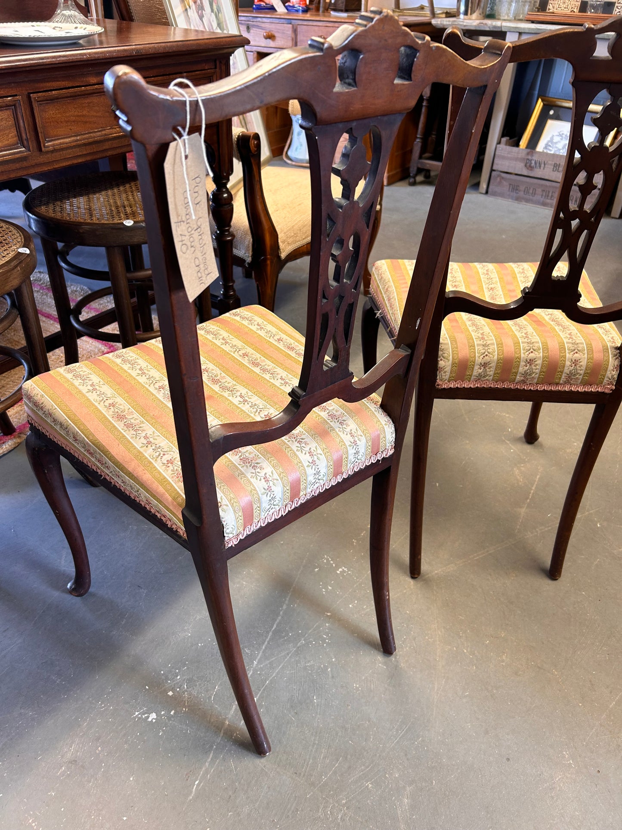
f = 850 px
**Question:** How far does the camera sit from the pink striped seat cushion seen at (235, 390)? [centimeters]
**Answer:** About 106.4 cm.

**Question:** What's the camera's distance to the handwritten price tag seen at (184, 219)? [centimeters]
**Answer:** About 70.3 cm.

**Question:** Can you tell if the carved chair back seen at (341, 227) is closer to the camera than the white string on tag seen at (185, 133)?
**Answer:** No.

